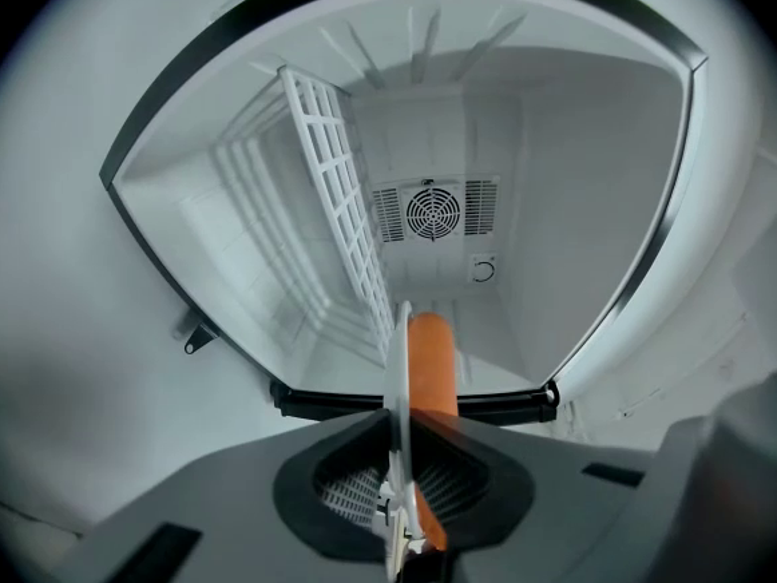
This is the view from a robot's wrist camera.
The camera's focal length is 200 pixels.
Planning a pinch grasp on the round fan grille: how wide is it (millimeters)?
88 mm

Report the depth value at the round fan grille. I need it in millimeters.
310 mm

